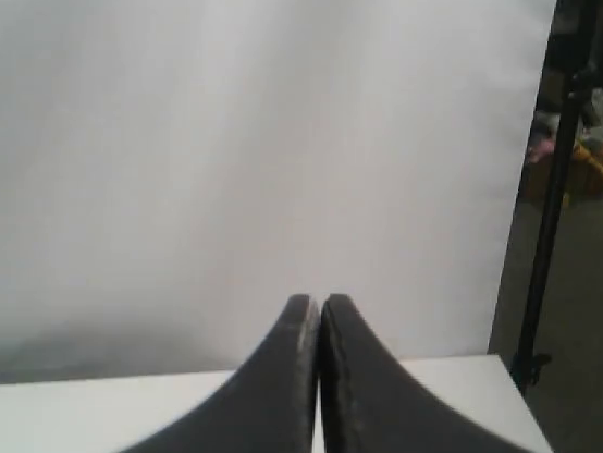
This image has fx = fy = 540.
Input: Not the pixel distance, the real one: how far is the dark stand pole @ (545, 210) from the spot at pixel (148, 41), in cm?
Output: approx 50.1 centimetres
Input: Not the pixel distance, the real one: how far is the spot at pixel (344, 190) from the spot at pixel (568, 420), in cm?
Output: approx 150.8 centimetres
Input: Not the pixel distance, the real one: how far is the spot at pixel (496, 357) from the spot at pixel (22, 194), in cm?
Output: approx 62.1 centimetres
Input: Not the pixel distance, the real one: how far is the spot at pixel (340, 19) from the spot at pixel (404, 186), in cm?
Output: approx 19.9 centimetres
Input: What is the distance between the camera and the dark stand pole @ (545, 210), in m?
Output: 0.663 metres.
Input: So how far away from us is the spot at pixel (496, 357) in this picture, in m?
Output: That's 0.718 metres.
